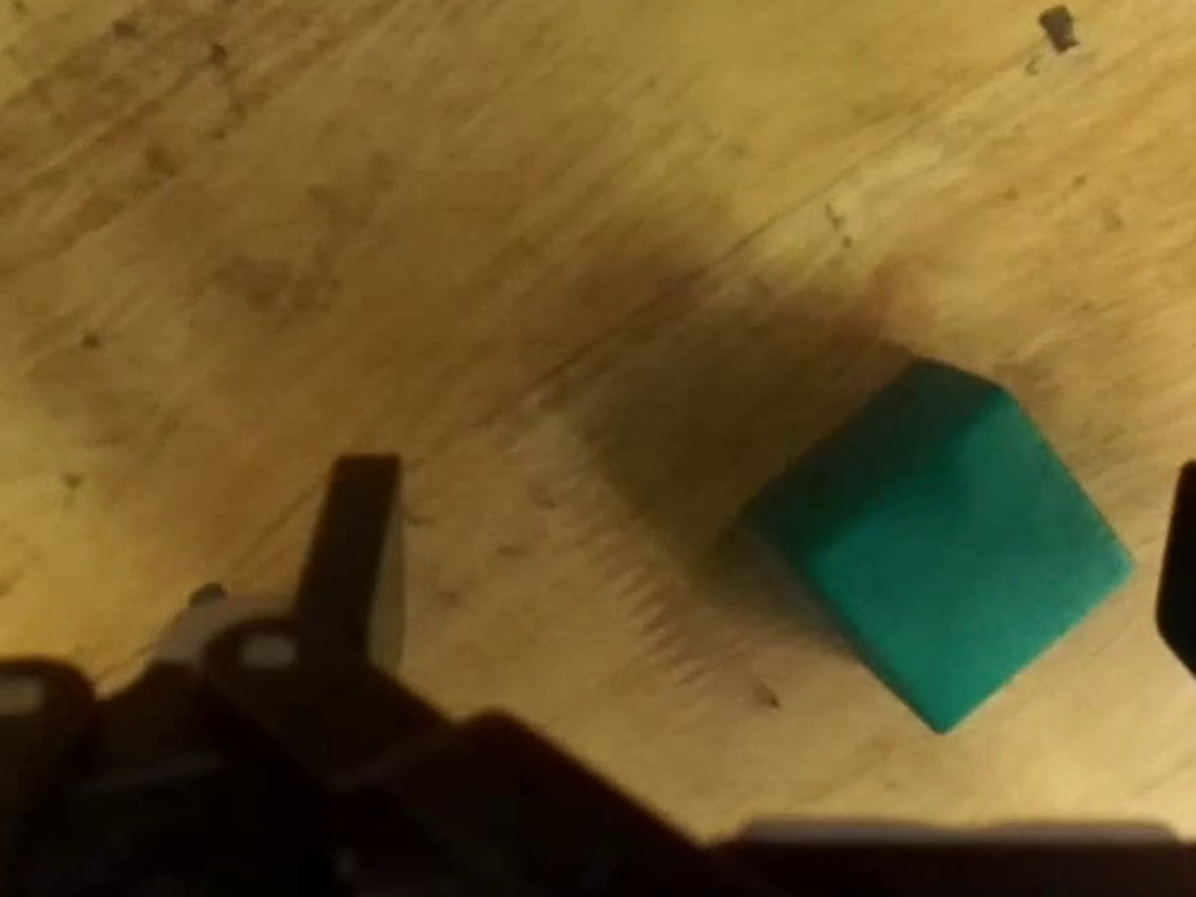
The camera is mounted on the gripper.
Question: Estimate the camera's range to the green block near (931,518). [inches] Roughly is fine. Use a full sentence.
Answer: In this image, the depth of the green block near (931,518) is roughly 7 in.

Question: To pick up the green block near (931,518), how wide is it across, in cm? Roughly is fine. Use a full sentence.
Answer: A gripper closing on the green block near (931,518) needs an opening of about 3 cm.

